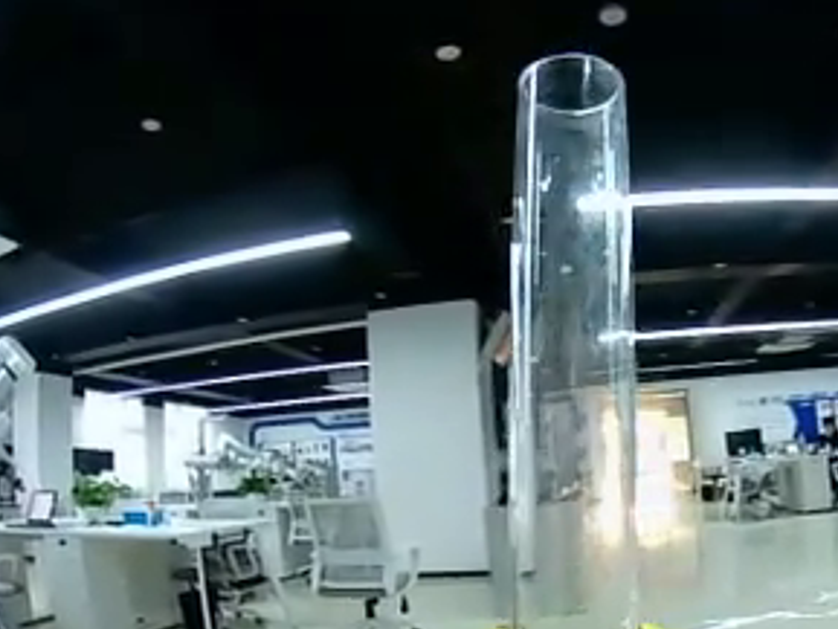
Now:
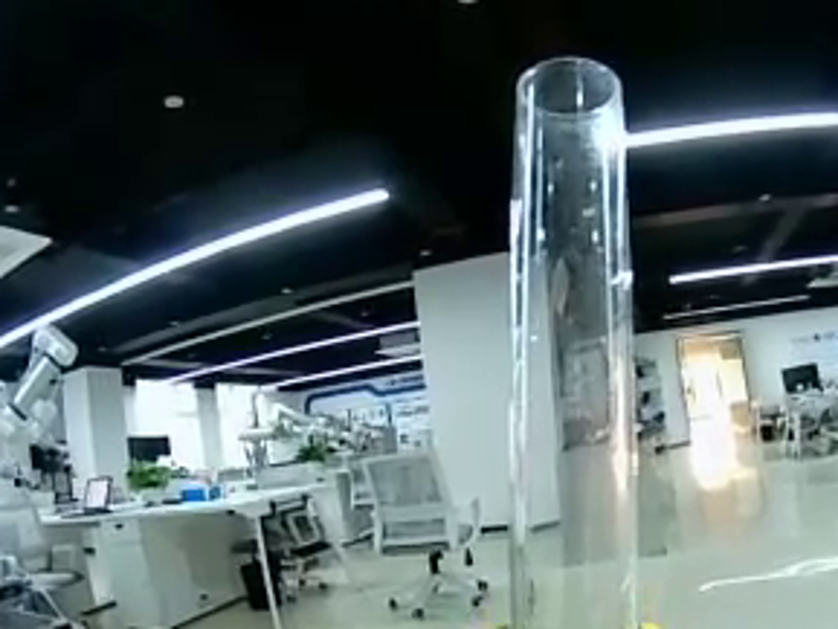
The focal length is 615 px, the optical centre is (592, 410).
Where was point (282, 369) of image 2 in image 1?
[231, 395]
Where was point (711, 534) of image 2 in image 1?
[646, 594]
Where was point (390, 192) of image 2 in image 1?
[350, 232]
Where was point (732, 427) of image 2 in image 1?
[673, 485]
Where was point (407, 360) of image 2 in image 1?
[354, 397]
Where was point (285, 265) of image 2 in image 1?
[244, 292]
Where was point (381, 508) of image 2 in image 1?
[320, 548]
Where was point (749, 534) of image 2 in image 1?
[684, 593]
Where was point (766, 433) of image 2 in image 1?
[707, 493]
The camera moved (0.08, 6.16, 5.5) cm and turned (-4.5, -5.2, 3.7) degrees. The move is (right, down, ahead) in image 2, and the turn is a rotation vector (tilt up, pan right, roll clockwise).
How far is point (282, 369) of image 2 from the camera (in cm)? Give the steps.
In image 1: (231, 395)
Lens distortion: too large to triangulate
Depth by eye ≈ 537.6 cm
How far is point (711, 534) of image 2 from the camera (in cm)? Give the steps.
In image 1: (646, 594)
Lens distortion: small
Without the rotation = (646, 594) rotated by (4.5, 5.2, -3.7) degrees = (711, 539)
Shift in y = 539 - 534 = 5 px, too small to triangulate
Depth by eye ≈ 396.6 cm
